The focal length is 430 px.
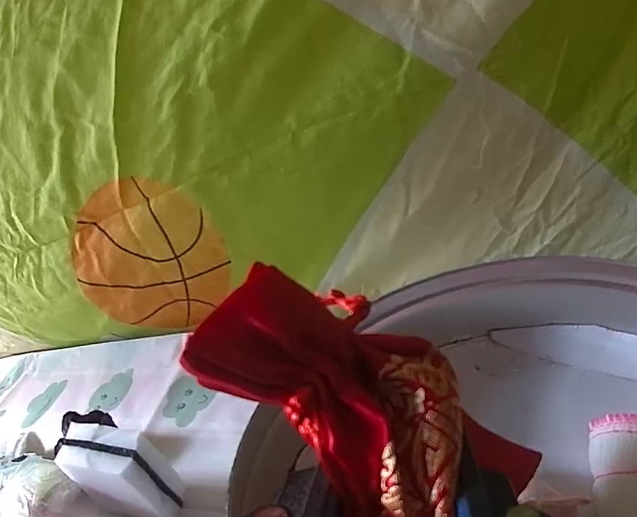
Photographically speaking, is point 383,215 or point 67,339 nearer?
point 383,215

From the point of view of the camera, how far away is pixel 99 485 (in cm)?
18.2

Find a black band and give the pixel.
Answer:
[134, 458]

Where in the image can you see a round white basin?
(617, 286)

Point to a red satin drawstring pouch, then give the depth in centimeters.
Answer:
[387,446], 8.5 centimeters

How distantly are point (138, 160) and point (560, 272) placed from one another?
0.284m

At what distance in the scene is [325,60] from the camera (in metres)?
0.235

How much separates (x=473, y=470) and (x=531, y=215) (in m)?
0.248

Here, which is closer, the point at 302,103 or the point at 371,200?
the point at 302,103

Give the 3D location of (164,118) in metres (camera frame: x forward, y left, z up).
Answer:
(0.258, 0.103, 0.094)

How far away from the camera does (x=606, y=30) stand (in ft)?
0.675

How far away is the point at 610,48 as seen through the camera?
8.37 inches

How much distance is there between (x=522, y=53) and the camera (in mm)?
223

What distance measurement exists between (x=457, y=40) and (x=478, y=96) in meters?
0.040

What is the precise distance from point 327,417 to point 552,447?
0.151m

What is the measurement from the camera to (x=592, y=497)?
0.127 metres

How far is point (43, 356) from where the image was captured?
16.34 inches

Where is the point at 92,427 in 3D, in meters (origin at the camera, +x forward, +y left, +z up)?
(0.198, 0.129, -0.085)

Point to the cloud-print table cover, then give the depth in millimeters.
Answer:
[39,397], 351 millimeters

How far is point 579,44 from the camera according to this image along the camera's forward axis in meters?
0.215

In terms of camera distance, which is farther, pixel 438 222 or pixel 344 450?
pixel 438 222
